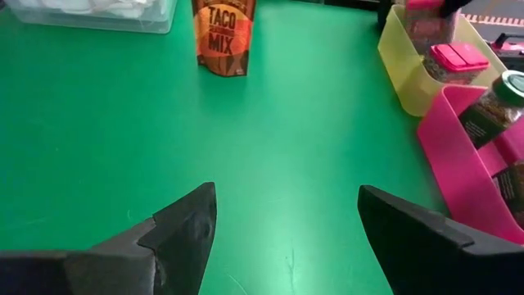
Input: What sign is the yellow tray at column 417, row 87's horizontal offset from centre if rightward counts as positive, positive or negative?
Output: positive
Input: If the red lid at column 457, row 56 and the packet at column 223, row 16 were swept rightward together in the camera's view, which of the red lid or the packet at column 223, row 16 would be at the back, liable to be bumped from behind?
Output: the packet
Input: Which way, left or right, should the view swing so the shot moves off the red lid and onto the packet at column 223, row 16?
Output: left
Input: Ignoring the half of the frame that the part of the pink box at column 464, row 166 is in, which half remains to look at, left or right?
Output: left
